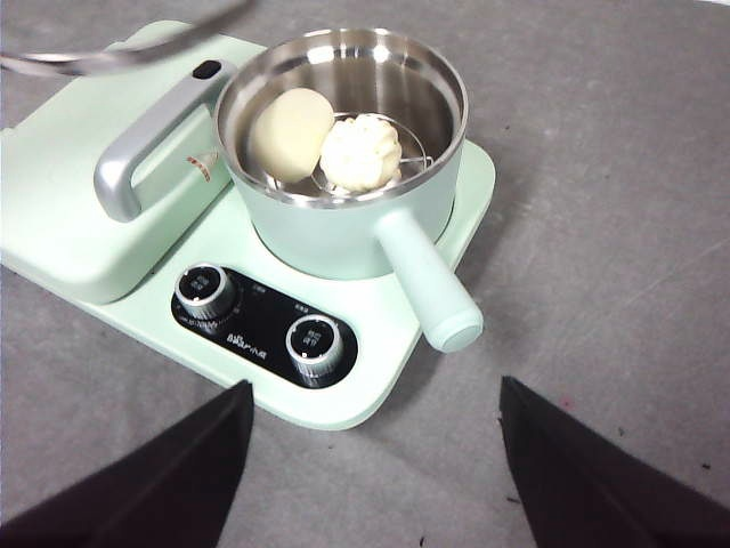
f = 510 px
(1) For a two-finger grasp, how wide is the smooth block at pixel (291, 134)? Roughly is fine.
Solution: Looks like 6 centimetres.
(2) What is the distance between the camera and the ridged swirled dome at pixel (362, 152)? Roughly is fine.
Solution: Around 33 centimetres.
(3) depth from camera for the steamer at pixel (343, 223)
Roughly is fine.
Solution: I'd estimate 30 centimetres.
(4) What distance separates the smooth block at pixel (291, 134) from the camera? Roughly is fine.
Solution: Its depth is about 34 centimetres.
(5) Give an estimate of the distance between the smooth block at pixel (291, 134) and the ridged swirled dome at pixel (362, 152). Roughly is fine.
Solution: roughly 5 centimetres
